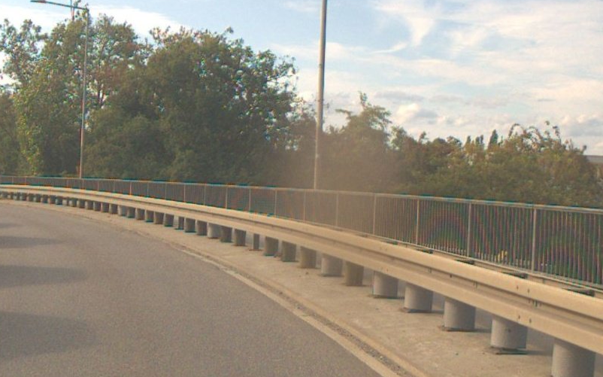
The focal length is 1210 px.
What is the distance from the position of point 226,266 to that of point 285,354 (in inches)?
342

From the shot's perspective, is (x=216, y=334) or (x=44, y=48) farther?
(x=44, y=48)

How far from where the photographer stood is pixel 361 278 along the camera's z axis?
14.9 metres

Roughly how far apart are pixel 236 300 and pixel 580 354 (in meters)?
6.18

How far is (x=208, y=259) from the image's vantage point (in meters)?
20.2

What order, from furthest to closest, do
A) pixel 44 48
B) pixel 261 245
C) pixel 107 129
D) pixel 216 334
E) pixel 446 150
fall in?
pixel 446 150 > pixel 44 48 > pixel 107 129 > pixel 261 245 > pixel 216 334

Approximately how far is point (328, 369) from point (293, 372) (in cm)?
32

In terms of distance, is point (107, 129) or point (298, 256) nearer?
point (298, 256)

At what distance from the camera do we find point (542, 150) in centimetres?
6997

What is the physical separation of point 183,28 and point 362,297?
56838 millimetres

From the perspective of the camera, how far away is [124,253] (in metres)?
21.6

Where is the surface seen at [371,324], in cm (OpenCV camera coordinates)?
(65, 122, 1153)

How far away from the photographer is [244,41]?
198 ft

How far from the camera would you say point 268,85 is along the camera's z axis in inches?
2331

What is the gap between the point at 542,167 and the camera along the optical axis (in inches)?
2556

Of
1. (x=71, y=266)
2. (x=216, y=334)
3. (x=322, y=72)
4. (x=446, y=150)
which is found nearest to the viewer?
(x=216, y=334)

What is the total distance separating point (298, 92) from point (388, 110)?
15.4 meters

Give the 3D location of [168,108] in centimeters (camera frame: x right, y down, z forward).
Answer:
(-628, -359, 5719)

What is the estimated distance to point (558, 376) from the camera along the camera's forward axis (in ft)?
28.5

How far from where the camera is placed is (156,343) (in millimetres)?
10574

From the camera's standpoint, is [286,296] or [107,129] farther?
[107,129]

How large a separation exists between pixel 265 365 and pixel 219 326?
2.31 m

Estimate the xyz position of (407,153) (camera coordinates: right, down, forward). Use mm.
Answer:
(5905, -1849, 68736)
